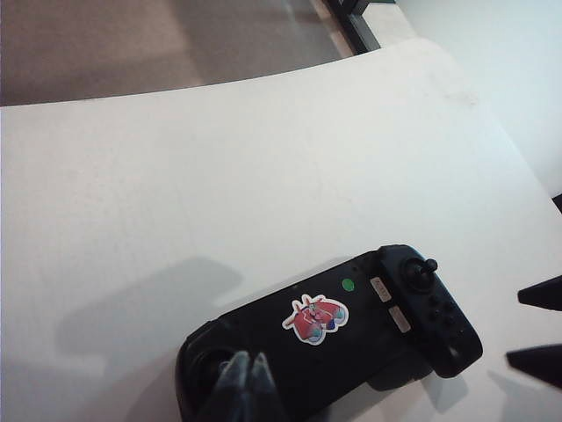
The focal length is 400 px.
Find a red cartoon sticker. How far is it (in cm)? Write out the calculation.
Pixel: (319, 316)
Edge pixels: (304, 342), (326, 298)
Span in pixels = sqrt((326 - 304)^2 + (342 - 298)^2) = 49 px
Actual span: about 3.6 cm
Depth = focal length * actual span / span in pixels = 400 * 3.6 / 49 = 29.4 cm
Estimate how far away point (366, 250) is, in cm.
35.9
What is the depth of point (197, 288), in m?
0.286
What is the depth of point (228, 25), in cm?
137.4
